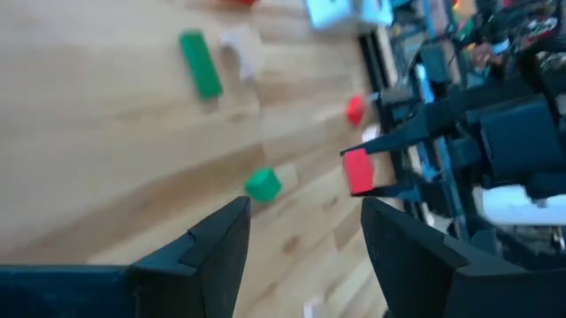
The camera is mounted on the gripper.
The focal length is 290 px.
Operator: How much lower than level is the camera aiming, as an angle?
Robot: 43°
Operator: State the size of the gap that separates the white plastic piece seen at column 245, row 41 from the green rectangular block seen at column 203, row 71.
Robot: 3 cm
